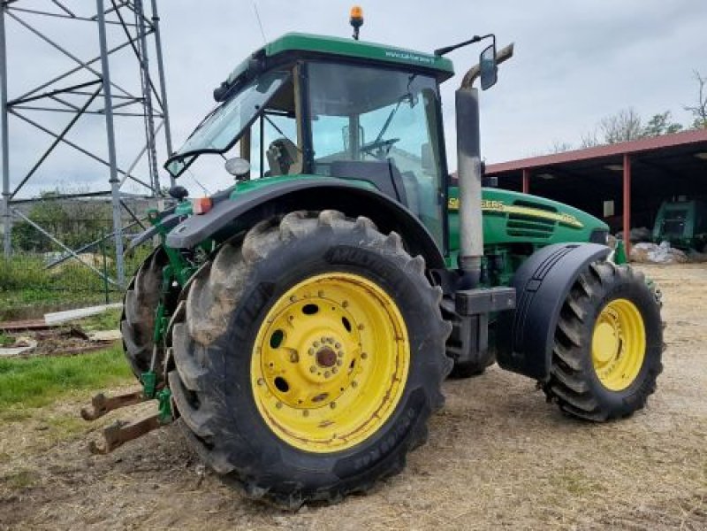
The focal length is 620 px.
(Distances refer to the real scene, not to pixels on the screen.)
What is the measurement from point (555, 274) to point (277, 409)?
1.90 meters

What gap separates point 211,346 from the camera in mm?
2477

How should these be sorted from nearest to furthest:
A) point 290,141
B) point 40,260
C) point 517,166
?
point 290,141 → point 40,260 → point 517,166

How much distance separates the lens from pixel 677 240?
683 inches

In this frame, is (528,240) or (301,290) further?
(528,240)

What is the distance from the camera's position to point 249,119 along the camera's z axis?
3.07m

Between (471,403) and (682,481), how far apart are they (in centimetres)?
162

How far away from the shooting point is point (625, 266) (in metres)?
4.01

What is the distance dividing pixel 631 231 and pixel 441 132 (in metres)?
17.2

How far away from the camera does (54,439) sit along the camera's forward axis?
150 inches

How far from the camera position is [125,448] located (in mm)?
3609

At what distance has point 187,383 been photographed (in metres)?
2.45

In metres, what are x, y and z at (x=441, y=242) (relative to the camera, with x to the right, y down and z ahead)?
(0.55, -0.15, 3.82)

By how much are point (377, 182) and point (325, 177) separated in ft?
1.64

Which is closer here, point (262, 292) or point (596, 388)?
point (262, 292)

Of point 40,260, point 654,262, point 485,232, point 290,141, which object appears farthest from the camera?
point 654,262

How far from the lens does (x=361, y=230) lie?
2.80 m

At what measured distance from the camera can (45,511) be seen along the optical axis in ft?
9.14

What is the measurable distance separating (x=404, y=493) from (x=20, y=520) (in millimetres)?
1699

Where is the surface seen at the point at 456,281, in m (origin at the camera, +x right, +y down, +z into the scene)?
(0.61, 0.10, 3.66)

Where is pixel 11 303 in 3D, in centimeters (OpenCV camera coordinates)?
(-550, 62, 991)

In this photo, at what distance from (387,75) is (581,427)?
7.90 feet

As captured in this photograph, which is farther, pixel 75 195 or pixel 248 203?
pixel 75 195
